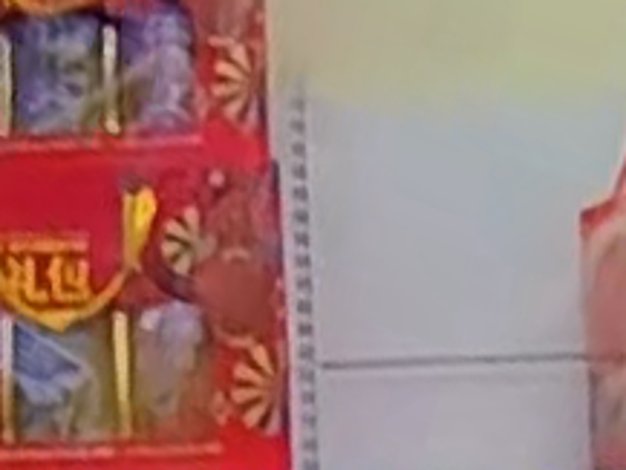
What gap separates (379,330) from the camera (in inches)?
85.96

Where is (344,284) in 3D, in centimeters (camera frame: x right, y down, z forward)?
(3.6, 5.6, 216.2)

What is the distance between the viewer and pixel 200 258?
1.80 meters

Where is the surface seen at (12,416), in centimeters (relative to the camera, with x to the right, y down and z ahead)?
(-28.4, 17.2, 176.8)

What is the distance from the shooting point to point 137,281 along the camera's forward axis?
179.8 cm

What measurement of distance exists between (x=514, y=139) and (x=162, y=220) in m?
0.53

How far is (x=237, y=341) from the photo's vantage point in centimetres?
178.3

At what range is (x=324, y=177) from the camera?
211.2 cm

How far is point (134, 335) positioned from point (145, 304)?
3.2 cm

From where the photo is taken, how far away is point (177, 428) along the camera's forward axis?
179.4 centimetres

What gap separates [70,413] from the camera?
1775 millimetres

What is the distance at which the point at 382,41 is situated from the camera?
6.965 ft

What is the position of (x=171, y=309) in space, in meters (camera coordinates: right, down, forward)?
(-0.135, 0.072, 1.803)

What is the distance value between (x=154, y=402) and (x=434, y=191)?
0.51 meters

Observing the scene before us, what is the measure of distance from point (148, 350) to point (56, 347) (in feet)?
0.29

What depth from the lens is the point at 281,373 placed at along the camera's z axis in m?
1.78

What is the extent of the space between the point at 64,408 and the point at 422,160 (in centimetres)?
58.0
